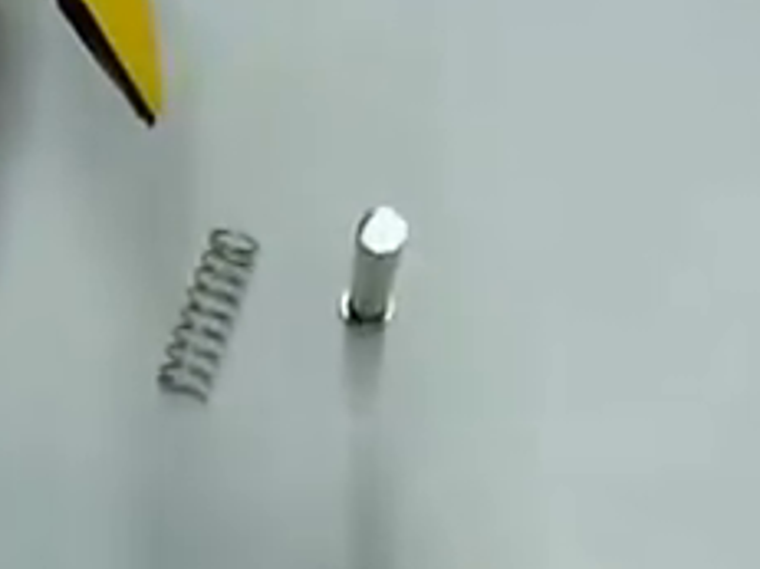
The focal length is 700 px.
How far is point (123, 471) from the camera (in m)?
0.199
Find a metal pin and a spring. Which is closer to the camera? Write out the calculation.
Metal pin: at (380, 238), depth ≈ 15.8 cm
Spring: at (225, 264), depth ≈ 21.5 cm
Compare the depths: 15.8 < 21.5
Answer: metal pin
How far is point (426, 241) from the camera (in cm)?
22.3
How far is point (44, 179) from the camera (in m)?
0.224
